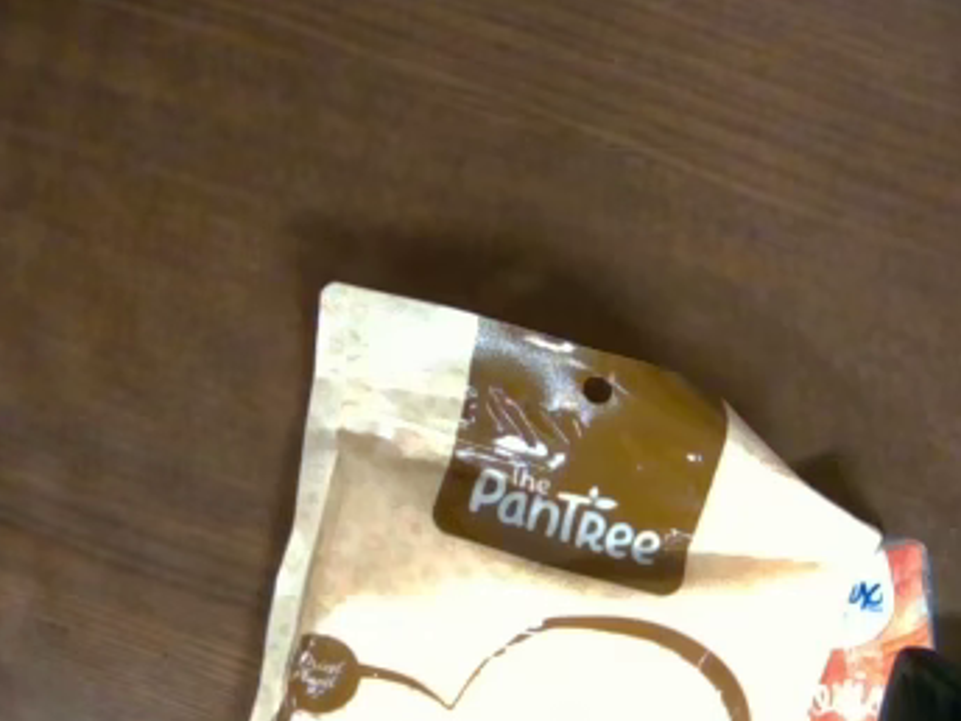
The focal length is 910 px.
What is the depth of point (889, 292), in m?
0.275
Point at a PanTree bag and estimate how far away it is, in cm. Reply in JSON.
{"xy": [568, 565], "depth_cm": 24.8}
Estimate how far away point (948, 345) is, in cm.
27.4
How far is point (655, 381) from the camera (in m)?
0.239
